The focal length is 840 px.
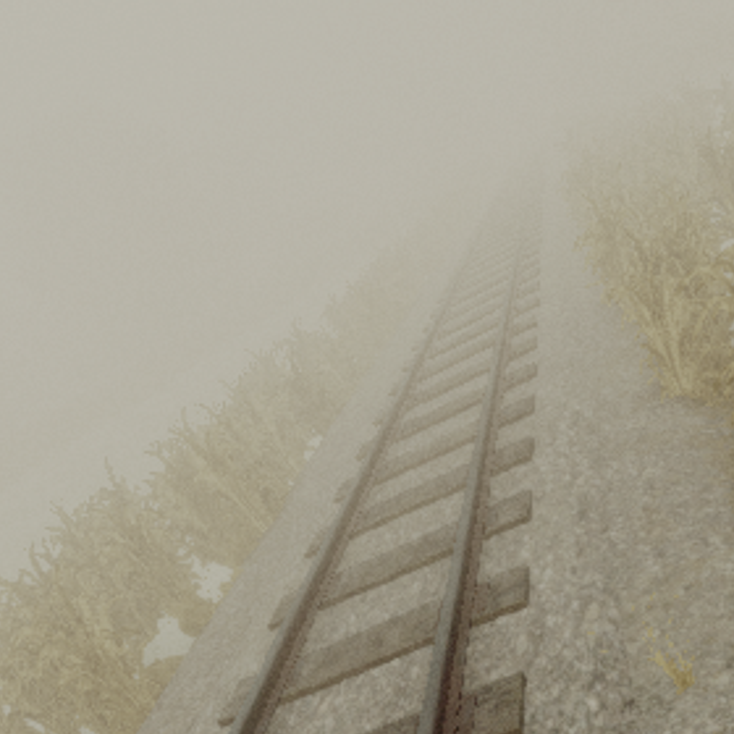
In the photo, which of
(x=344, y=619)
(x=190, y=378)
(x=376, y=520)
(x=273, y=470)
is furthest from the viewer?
(x=190, y=378)

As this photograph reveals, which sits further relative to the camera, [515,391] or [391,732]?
[515,391]

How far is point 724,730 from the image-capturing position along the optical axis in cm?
358

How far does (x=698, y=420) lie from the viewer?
276 inches

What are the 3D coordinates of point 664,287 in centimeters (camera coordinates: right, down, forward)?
(268, -69, 736)

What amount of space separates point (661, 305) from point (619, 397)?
1104 mm

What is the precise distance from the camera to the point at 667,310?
7.43 meters

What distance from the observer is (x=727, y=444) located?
6.49 m

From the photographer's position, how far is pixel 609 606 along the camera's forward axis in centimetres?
496

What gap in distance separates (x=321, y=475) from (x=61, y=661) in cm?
419

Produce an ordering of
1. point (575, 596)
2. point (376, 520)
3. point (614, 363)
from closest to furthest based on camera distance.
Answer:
point (575, 596), point (376, 520), point (614, 363)

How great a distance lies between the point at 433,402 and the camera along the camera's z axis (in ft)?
37.0

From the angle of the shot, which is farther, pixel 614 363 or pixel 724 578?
pixel 614 363

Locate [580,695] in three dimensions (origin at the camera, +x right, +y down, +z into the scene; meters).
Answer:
(1.15, 1.77, 4.20)

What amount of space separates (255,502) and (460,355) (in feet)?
12.8

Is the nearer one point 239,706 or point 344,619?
point 239,706

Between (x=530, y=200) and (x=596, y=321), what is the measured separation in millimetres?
16925

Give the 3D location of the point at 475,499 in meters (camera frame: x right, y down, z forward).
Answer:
(0.93, 1.13, 6.88)

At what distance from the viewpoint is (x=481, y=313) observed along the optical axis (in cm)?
1485

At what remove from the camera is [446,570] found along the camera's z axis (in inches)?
252
